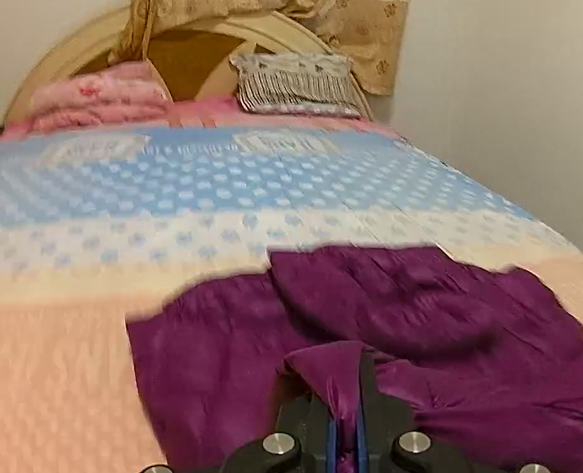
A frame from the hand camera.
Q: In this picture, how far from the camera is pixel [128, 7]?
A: 148.6cm
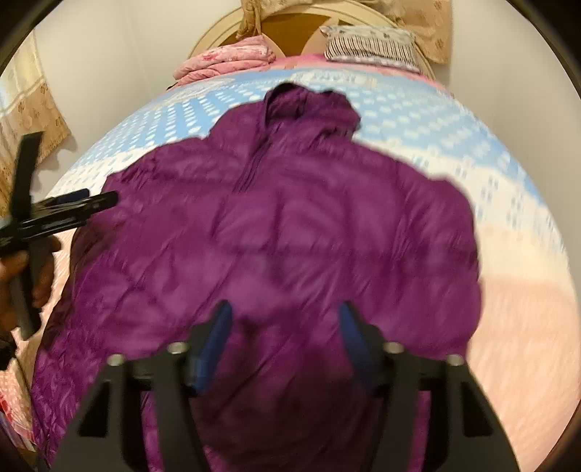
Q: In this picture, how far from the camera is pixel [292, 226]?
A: 18.1cm
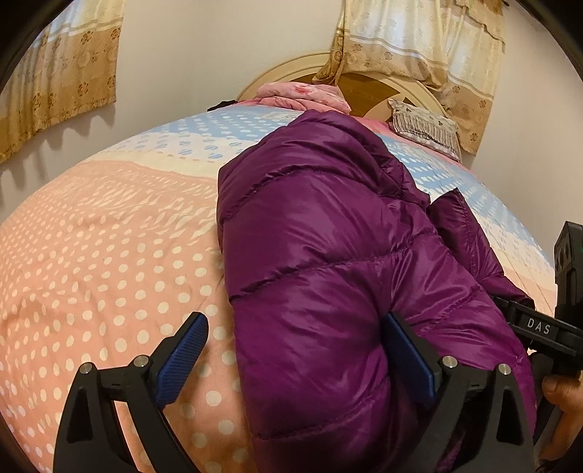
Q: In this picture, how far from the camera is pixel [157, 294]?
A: 14.5cm
